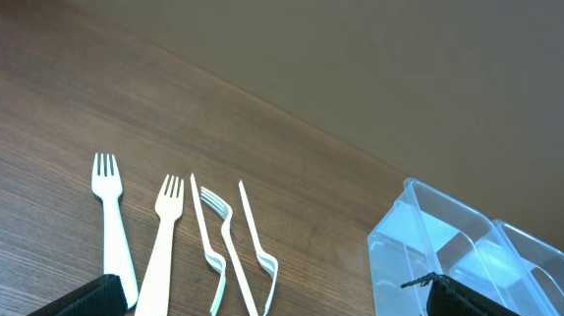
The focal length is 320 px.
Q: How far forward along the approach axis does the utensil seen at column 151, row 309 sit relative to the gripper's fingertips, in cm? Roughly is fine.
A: Roughly 10 centimetres.
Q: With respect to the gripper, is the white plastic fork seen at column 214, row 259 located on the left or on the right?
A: Left for the white plastic fork seen at column 214, row 259.
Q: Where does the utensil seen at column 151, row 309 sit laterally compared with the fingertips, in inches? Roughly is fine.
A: For the utensil seen at column 151, row 309: 4 inches to the left.
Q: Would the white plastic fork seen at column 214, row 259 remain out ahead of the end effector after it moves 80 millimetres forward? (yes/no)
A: Yes.
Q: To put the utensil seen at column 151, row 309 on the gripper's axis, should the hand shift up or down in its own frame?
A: For pointing at the utensil seen at column 151, row 309, the required vertical shift in the gripper's own frame is down.
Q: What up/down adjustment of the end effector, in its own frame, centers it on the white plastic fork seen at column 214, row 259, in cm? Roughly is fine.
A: For the arm to point straight at the white plastic fork seen at column 214, row 259, its up/down shift in the end effector's frame is 12 centimetres down.
